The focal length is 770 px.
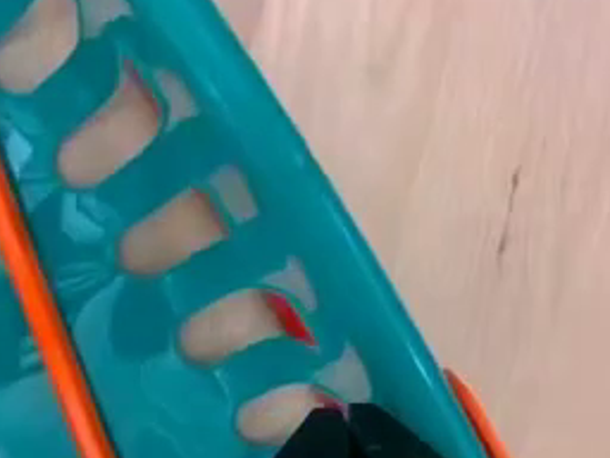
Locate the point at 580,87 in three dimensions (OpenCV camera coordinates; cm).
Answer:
(7.1, -3.6, 20.6)

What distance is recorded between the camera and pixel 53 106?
0.184 meters

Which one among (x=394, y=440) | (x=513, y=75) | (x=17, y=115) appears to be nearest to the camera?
(x=394, y=440)

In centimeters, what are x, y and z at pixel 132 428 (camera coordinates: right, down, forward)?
(-4.3, 5.0, 18.8)

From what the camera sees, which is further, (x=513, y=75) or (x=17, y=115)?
(x=513, y=75)

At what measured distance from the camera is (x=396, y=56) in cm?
19.8

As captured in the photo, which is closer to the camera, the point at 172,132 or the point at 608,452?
the point at 172,132

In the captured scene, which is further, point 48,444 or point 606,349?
point 606,349

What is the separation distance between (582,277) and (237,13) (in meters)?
0.112

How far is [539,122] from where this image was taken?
0.205 m

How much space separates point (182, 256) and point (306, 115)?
1.82 inches

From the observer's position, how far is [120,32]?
0.185 m

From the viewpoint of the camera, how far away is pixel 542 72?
8.04 inches

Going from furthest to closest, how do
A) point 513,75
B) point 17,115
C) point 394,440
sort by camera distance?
point 513,75 > point 17,115 > point 394,440

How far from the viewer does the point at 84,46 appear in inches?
7.26

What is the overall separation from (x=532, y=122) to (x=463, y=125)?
19 mm

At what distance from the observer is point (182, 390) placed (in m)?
0.190

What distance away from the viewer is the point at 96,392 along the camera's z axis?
0.187 m

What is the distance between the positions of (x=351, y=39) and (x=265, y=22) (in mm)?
21

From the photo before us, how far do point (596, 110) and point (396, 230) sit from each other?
6.1 cm

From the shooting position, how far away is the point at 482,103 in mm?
202

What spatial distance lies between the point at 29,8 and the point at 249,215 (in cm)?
7.0

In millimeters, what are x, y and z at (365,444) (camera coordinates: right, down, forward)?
(7, 25, 88)
